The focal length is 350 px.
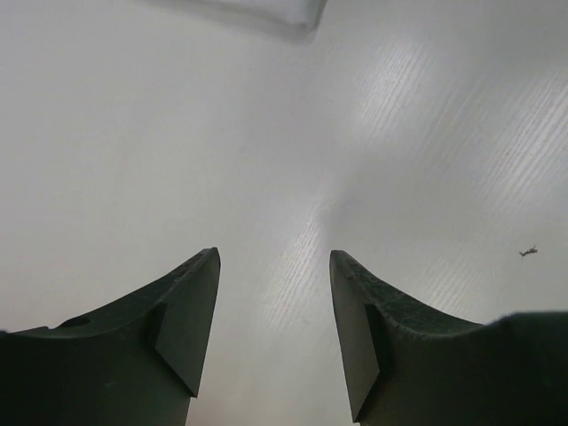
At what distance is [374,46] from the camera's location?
27.5 centimetres

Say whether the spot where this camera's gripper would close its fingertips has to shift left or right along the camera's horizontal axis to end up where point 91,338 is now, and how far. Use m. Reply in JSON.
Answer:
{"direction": "left", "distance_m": 0.026}

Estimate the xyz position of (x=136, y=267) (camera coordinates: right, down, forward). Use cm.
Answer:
(-14.8, 4.9, 33.9)

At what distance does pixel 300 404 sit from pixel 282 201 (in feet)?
0.598

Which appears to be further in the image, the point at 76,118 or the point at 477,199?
the point at 76,118

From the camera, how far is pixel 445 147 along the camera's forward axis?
26.7cm

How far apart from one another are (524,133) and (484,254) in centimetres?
9.4

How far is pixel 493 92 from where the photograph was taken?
0.257 metres

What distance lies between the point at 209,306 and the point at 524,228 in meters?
0.244

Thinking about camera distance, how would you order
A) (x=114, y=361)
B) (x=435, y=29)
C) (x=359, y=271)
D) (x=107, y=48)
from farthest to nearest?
(x=107, y=48) > (x=435, y=29) > (x=359, y=271) > (x=114, y=361)

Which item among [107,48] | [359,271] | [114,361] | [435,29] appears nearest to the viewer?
[114,361]

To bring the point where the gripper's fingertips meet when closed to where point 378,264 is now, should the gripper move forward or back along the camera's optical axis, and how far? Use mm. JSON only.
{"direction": "forward", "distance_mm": 135}

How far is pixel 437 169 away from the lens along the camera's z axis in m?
0.270

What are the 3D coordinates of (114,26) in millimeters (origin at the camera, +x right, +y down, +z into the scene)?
(-163, -182, 327)

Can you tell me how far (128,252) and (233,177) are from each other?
0.133m

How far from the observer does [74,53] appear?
33.9 cm

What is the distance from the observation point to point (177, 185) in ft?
1.059

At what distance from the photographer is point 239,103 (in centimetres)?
30.3

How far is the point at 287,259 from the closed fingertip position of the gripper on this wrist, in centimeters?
15.4

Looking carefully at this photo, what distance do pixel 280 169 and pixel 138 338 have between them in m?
0.237

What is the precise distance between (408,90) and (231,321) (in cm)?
24.9

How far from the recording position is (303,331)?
30.3 cm

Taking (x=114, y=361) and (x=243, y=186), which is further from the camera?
(x=243, y=186)

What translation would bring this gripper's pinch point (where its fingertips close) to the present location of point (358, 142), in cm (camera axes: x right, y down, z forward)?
(6.4, -7.8, 13.3)

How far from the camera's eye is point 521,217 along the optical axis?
258mm

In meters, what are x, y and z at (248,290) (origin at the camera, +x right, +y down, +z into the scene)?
(-0.034, 0.065, 0.313)
